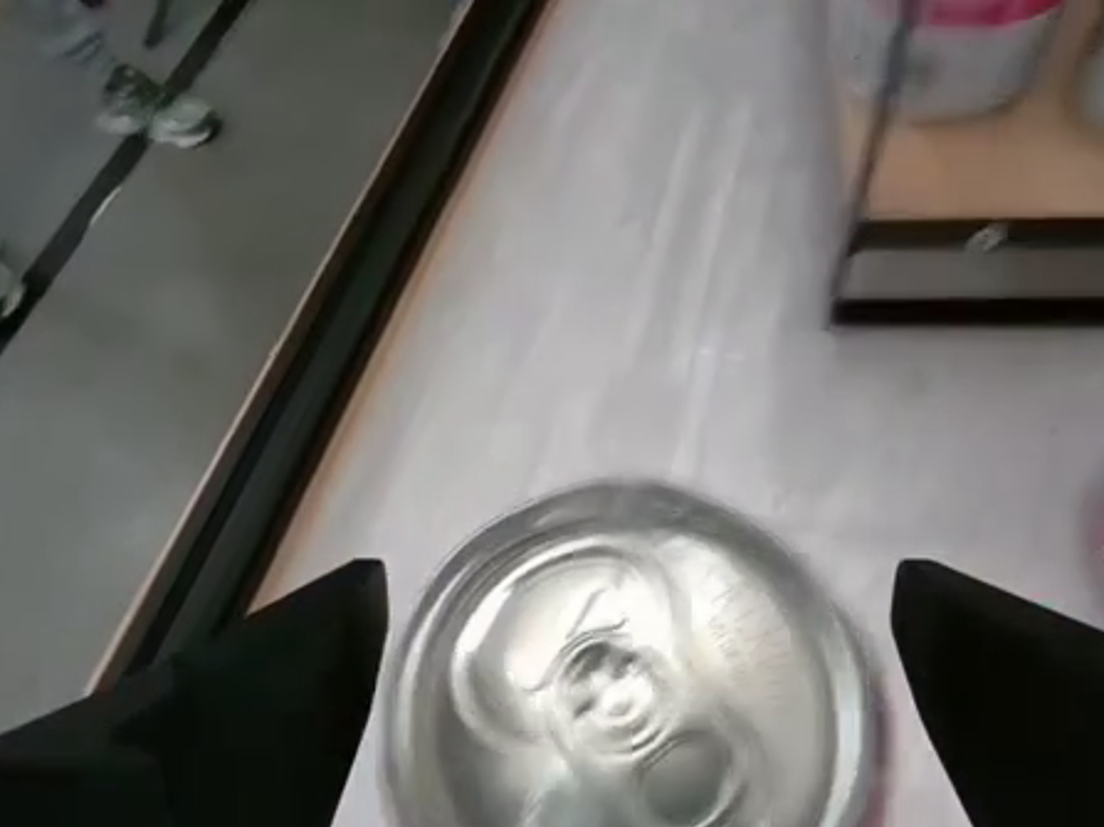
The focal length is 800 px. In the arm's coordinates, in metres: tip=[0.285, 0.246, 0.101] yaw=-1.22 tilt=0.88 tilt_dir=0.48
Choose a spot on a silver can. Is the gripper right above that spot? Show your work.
Silver can: at (628, 694)
Going straight down, the gripper lands at: (665, 733)
Gap right in the image ~ -0.009 m
Gap up in the image ~ 0.010 m
Image right, in the arm's axes = (cos(yaw), sin(yaw)) = (cos(-1.22), sin(-1.22)) = (0.344, -0.939)
Image up, in the arm's axes = (-sin(yaw), cos(yaw)) = (0.939, 0.344)
Move = gap right * image right + gap up * image up = -0.009 * (0.344, -0.939) + 0.010 * (0.939, 0.344) = (0.006, 0.012) m
Goal = tip + move = (0.285, 0.246) + (0.006, 0.012) = (0.291, 0.258) m
Distance to move = sqrt(0.006**2 + 0.012**2) = 0.013 m
Lined up (within 0.02 m)? 0.013 < 0.02, so yes
